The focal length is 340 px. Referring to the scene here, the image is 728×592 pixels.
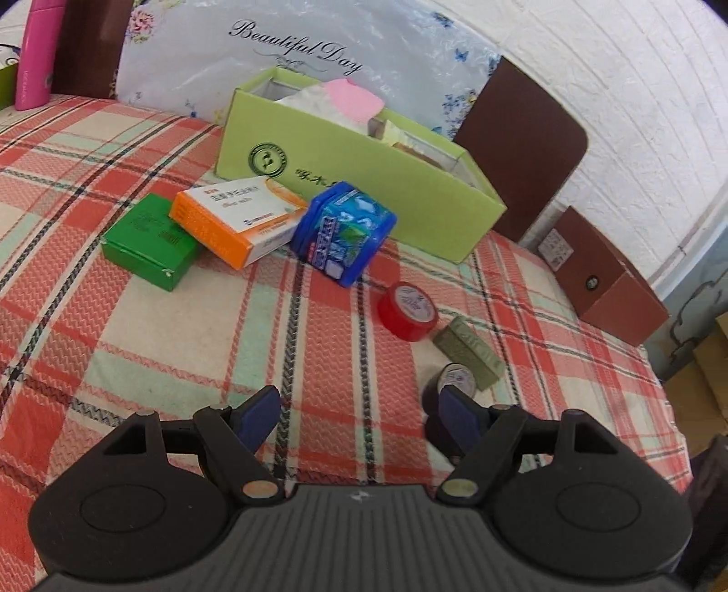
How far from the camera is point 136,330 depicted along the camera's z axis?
16.1cm

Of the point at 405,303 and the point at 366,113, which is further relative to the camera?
the point at 366,113

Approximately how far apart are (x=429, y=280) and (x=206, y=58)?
15.30 inches

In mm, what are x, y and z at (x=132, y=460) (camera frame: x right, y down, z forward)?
(-53, 36, 60)

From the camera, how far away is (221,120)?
0.38 meters

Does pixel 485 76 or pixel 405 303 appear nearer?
pixel 405 303

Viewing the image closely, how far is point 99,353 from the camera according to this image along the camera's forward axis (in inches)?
5.57

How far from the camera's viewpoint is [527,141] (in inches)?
16.07

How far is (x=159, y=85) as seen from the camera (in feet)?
1.06

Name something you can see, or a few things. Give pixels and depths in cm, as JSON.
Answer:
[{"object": "work glove", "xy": [336, 98], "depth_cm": 32.6}]

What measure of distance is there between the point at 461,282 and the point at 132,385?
31.5 cm

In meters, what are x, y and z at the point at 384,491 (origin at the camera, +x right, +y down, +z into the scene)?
(0.005, 0.036, 0.060)

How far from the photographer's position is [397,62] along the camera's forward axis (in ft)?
1.10

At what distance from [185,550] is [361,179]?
0.965 feet

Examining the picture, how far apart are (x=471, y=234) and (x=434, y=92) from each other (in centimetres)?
20.3

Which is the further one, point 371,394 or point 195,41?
point 195,41

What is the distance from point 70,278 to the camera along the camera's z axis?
155 mm

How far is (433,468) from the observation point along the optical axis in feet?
0.62
